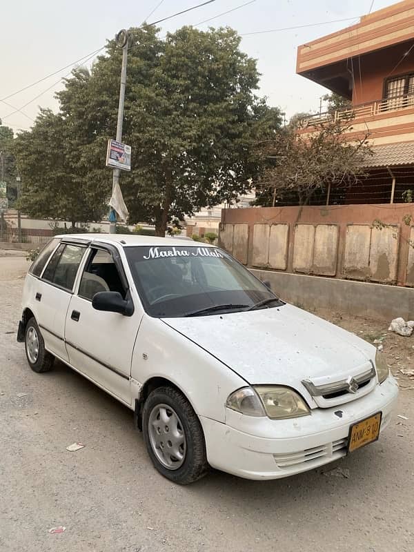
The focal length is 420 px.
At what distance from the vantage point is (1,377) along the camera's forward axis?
4672 millimetres

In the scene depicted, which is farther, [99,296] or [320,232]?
[320,232]

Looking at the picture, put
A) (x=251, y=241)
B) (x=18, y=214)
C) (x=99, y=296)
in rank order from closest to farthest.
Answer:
(x=99, y=296) → (x=251, y=241) → (x=18, y=214)

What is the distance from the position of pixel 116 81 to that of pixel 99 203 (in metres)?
4.30

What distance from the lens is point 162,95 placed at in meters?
11.5

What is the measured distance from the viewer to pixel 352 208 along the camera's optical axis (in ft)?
29.1

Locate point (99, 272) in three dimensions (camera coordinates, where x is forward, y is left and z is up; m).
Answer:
(3.91, 1.01, 0.03)

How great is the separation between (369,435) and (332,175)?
7.86 m

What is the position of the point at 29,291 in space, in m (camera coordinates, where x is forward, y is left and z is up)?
(4.97, 2.12, -0.19)

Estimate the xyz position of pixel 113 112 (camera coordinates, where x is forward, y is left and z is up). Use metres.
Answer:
(12.37, 2.77, 4.84)

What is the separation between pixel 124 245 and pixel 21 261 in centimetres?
1998

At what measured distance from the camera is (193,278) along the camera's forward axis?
362 centimetres

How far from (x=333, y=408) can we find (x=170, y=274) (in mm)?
1686

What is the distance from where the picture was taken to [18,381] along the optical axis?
458 cm

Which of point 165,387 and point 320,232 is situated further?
point 320,232

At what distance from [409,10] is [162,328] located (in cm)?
1440

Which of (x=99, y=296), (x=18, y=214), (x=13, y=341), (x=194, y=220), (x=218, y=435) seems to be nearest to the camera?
(x=218, y=435)

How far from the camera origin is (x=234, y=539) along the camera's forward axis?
2.31 m

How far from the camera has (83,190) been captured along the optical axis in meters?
15.2

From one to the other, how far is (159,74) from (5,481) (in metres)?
11.3

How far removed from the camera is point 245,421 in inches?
92.1

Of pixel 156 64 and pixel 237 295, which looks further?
pixel 156 64

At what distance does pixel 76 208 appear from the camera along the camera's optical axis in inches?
770
